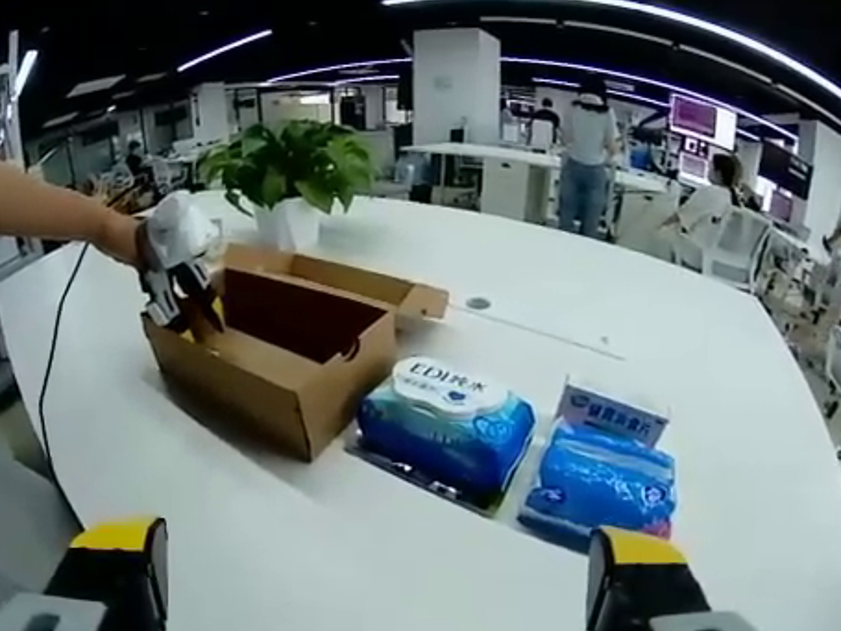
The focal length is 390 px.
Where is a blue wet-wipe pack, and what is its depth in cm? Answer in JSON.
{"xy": [448, 422], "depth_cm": 31.1}
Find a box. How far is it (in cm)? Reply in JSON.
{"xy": [305, 346], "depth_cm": 50.6}
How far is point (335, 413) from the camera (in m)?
0.366
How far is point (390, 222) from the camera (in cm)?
101.9
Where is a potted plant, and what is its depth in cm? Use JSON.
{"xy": [296, 167], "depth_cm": 71.1}
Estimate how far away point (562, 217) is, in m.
2.592
